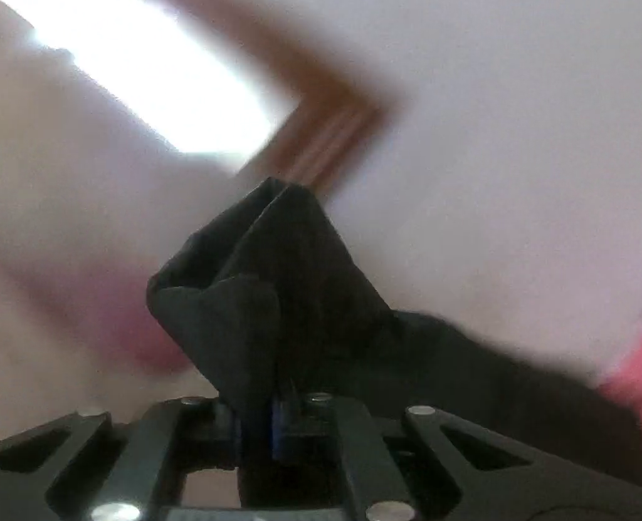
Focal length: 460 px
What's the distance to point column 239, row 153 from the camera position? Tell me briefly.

From the lens, point column 239, row 153 is about 42.5 centimeters away.

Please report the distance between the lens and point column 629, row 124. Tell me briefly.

From the lens, point column 629, row 124 is about 38.1 centimeters away.

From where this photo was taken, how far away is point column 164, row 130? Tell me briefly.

From the lens, point column 164, row 130 is about 41.9 centimeters away.

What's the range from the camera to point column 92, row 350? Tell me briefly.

Along the camera's viewing axis, point column 92, row 350 is 43.5 centimeters out.

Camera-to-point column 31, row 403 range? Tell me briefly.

The distance between the lens and point column 31, row 403 is 47.2 centimeters.

